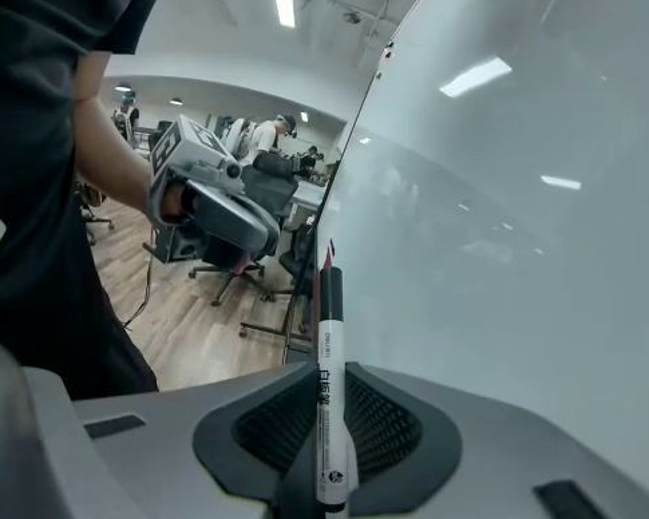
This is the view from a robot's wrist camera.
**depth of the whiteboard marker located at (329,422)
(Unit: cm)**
The camera is 9.6 cm from the whiteboard marker located at (329,422).

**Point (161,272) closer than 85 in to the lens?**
yes

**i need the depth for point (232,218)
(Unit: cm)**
Approximately 16.7 cm.

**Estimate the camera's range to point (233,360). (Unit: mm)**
Point (233,360) sits about 1160 mm away.

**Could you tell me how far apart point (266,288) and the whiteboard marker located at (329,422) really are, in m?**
Around 1.764 m, point to point.

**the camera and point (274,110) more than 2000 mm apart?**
yes

